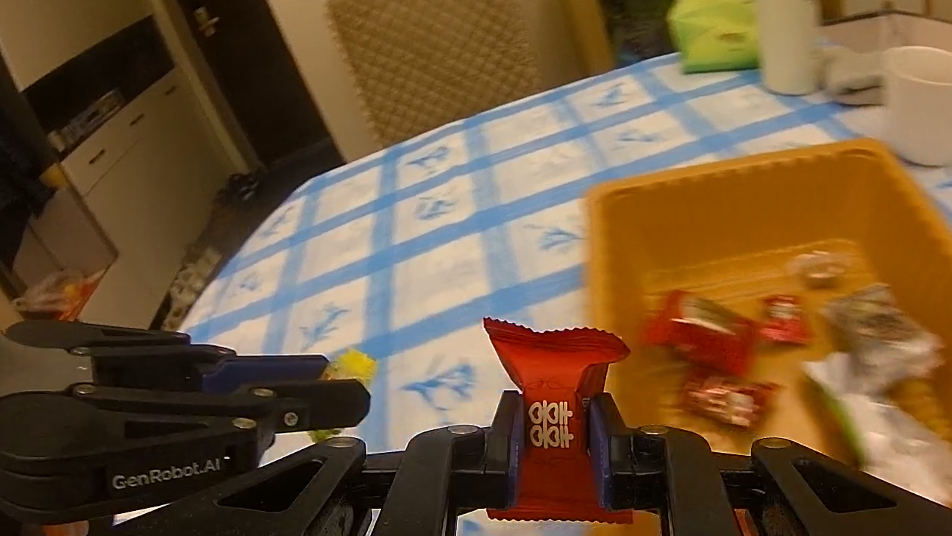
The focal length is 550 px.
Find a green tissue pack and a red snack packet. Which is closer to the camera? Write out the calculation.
Green tissue pack: at (714, 28), depth ≈ 58.6 cm
Red snack packet: at (558, 367), depth ≈ 14.5 cm
Depths: 14.5 < 58.6
Answer: red snack packet
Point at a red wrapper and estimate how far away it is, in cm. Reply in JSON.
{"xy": [783, 324], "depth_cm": 30.5}
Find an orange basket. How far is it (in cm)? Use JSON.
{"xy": [718, 231], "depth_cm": 36.8}
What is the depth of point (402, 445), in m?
0.335
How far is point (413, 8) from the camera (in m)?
1.127
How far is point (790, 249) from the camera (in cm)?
36.6
